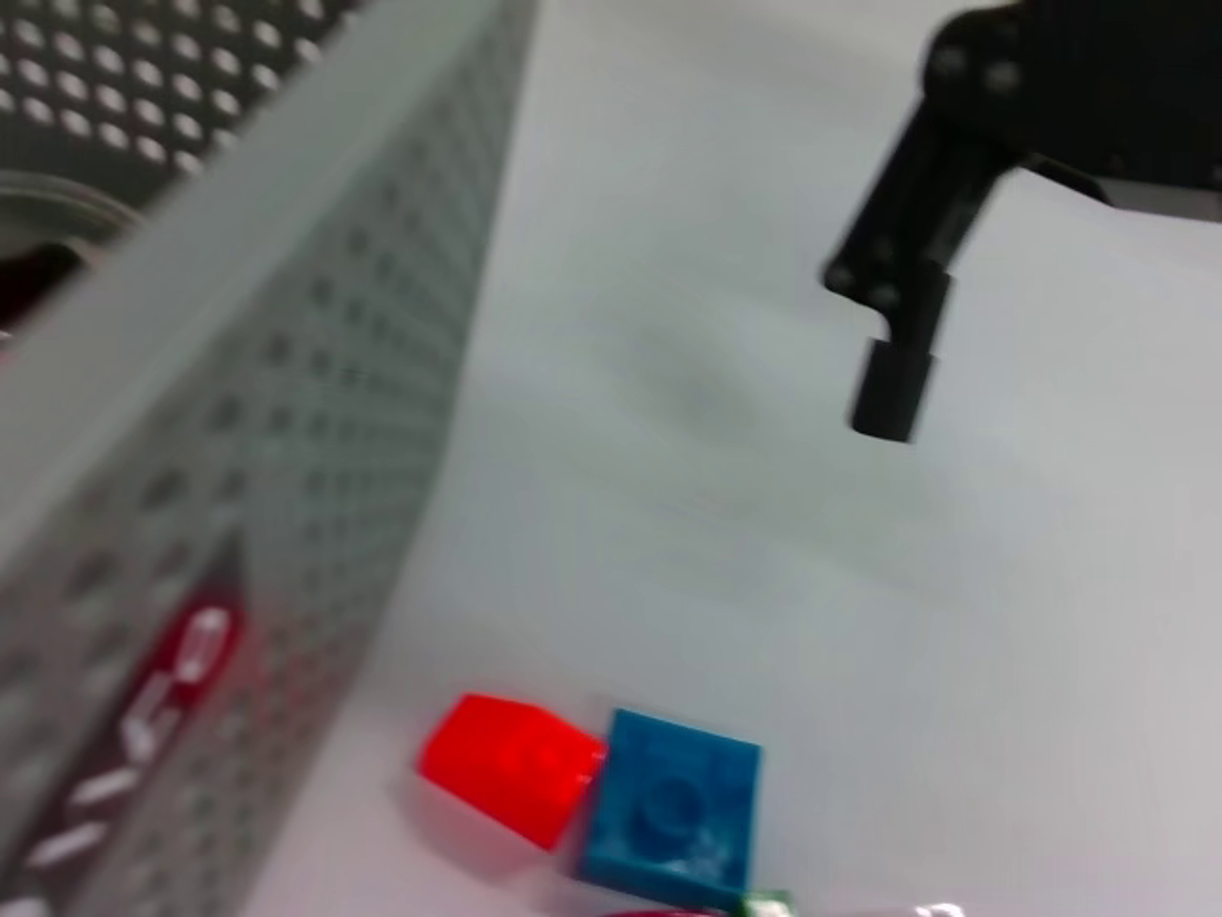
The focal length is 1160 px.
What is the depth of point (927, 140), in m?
0.21
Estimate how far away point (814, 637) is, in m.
0.27
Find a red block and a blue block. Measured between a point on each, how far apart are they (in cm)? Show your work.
Red block: pixel (510, 759), depth ≈ 22.0 cm
Blue block: pixel (669, 839), depth ≈ 22.2 cm
Difference in the image plane ≈ 3.4 cm
Depth difference = 22.2 - 22.0 = 0.2 cm
Total distance = sqrt(difference in the image plane^2 + depth difference^2) = sqrt(3.4^2 + 0.2^2) = 3.4 cm
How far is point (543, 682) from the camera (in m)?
0.25
